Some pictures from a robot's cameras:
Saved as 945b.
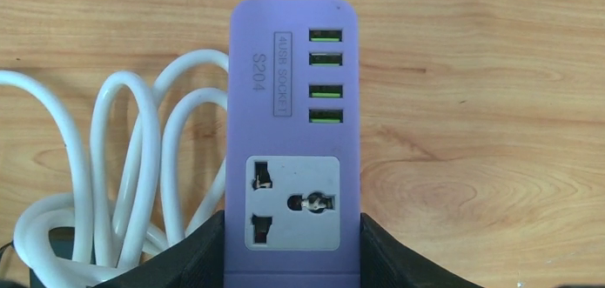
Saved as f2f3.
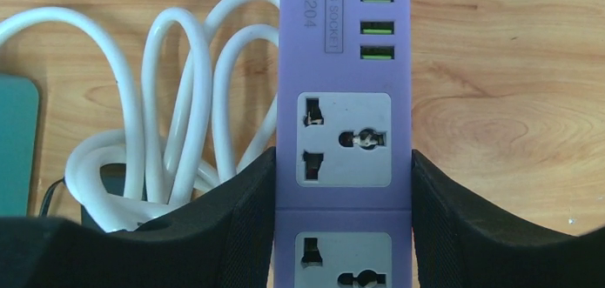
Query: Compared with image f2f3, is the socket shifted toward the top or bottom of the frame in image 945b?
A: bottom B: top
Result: A
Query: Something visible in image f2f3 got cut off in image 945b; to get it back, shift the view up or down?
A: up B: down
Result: B
